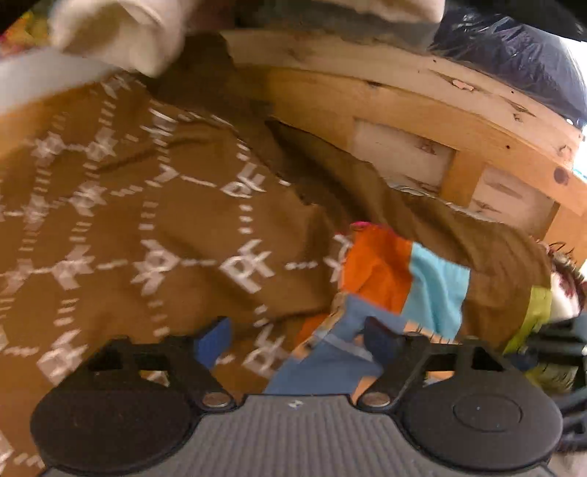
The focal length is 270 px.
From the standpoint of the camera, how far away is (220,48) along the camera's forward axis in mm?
245

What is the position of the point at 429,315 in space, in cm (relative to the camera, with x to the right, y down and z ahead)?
(10.4, 4.9, 18.9)

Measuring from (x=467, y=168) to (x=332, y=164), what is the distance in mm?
222

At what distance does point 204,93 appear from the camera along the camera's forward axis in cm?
23.6

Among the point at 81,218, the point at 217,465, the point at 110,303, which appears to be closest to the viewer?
the point at 217,465

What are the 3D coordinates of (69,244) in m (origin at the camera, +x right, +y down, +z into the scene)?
(-0.182, -0.007, 0.161)

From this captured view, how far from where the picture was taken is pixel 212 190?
0.613 feet

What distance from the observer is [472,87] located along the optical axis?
26.0cm

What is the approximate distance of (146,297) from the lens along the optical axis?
15.1cm

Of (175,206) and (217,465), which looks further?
(175,206)

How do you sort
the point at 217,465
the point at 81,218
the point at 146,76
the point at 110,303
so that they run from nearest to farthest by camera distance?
the point at 217,465 < the point at 110,303 < the point at 81,218 < the point at 146,76

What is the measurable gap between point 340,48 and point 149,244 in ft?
1.163

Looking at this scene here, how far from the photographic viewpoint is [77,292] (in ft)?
0.469

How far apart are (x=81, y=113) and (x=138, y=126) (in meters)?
0.080

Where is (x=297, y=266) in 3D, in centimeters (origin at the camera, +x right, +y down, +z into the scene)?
(0.1, 0.9, 17.5)

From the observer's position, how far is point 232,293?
0.520 feet

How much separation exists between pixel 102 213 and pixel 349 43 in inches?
14.50

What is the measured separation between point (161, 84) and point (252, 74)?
18.8 centimetres

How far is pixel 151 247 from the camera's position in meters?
0.162

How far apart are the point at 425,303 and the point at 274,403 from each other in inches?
6.64

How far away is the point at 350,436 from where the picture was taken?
4.9 centimetres

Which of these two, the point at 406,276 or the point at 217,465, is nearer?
the point at 217,465

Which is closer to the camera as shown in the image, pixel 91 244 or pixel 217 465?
pixel 217 465
